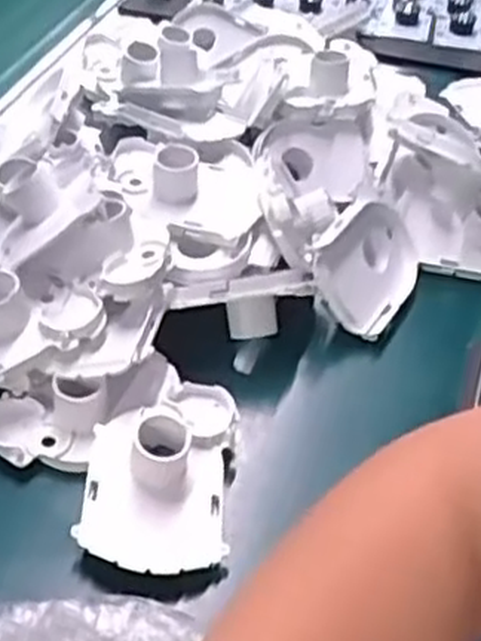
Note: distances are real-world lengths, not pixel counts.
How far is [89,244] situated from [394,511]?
24.1 centimetres

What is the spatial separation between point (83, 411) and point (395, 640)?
0.202 metres

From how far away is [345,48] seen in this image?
2.229 ft

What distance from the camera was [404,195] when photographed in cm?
59.6

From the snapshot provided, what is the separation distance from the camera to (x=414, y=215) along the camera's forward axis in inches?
23.07

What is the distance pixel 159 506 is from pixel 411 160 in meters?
0.317

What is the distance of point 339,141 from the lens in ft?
2.078

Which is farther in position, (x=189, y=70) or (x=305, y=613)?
(x=189, y=70)

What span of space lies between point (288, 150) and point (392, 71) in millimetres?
182

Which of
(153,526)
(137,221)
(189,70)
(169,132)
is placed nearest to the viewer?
(153,526)

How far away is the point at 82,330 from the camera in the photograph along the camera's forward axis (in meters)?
0.452

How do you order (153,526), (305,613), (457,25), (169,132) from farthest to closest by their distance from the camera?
(457,25), (169,132), (153,526), (305,613)

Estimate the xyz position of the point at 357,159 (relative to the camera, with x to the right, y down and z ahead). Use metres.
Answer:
(0.081, -0.113, 0.640)

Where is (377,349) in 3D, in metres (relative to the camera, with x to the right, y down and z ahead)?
(0.079, 0.017, 0.536)

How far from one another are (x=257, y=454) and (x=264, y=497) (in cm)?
2.4

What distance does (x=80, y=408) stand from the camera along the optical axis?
45.4 centimetres

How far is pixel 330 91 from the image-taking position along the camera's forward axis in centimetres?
63.3

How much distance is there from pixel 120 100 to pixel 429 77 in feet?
0.960

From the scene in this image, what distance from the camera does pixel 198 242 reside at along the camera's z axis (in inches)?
20.60

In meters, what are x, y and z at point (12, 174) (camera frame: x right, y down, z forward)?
(-0.135, -0.087, 0.523)

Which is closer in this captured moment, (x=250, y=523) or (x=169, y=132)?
(x=250, y=523)

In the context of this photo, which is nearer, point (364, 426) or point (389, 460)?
point (389, 460)

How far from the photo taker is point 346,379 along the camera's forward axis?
20.68 inches
